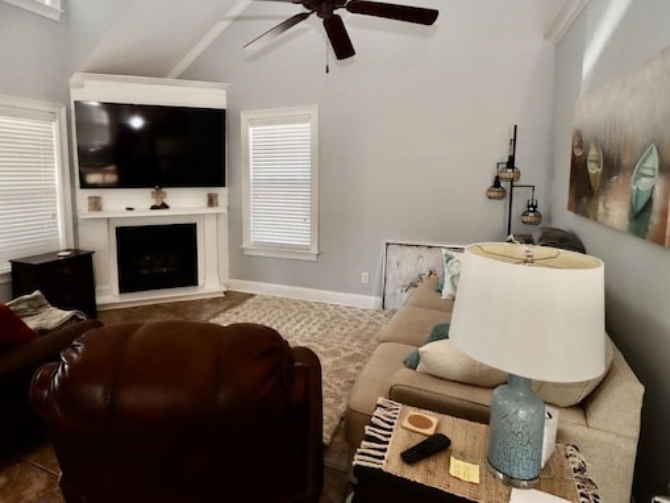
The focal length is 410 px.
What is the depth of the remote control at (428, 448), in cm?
127.7
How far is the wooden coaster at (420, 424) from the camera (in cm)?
141.7
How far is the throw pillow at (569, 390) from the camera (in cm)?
146.7
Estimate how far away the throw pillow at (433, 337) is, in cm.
205.3
